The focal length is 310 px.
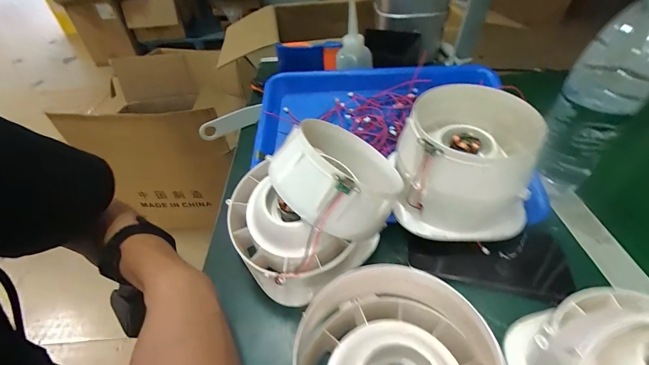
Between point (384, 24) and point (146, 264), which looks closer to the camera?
point (146, 264)

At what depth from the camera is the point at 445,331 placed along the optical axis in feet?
0.723

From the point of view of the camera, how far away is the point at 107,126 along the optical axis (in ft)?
3.008

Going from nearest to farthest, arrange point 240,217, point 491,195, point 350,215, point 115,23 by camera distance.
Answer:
point 350,215, point 491,195, point 240,217, point 115,23

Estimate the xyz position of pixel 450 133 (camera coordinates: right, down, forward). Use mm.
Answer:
(128, -49, 311)

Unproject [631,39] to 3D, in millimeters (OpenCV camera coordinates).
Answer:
(264, -123, 263)

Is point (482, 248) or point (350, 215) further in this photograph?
point (482, 248)

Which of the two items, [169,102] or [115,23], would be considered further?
[115,23]

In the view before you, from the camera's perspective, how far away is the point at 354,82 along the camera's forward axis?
0.456 metres

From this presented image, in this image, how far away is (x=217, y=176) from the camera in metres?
1.087

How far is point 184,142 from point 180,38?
170.0 centimetres

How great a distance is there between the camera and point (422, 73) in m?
0.437

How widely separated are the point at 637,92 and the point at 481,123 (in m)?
0.128

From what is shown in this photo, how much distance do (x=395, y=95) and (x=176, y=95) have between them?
114.7 cm

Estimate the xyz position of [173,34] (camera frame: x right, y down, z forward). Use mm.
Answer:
(-1122, -1096, 2273)

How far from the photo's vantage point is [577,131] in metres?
0.308

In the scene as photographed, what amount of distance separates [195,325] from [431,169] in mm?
220

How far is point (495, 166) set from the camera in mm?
253

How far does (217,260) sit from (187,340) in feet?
0.427

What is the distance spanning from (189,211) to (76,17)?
1.970 metres

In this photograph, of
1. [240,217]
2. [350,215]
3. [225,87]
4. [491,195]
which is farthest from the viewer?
[225,87]

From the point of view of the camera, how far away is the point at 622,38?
10.51 inches

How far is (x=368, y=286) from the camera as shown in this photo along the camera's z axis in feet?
0.768
